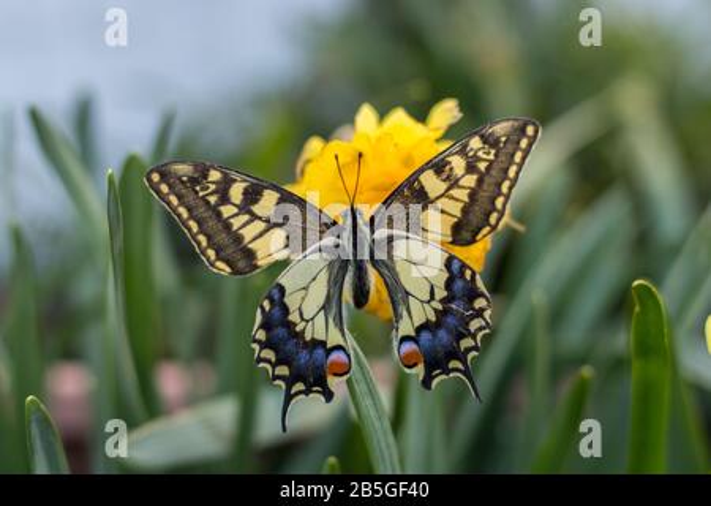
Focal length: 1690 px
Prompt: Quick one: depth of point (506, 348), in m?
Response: Roughly 0.441 meters from the viewpoint.

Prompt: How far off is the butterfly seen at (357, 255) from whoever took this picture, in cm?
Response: Its depth is about 31.4 centimeters.

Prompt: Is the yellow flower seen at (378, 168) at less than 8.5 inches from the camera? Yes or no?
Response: No

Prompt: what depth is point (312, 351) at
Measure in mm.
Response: 304 millimeters, roughly.

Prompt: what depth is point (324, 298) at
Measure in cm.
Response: Point (324, 298) sits about 31.0 centimeters away.

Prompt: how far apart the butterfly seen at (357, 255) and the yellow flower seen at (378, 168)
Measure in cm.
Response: roughly 2.5 centimeters

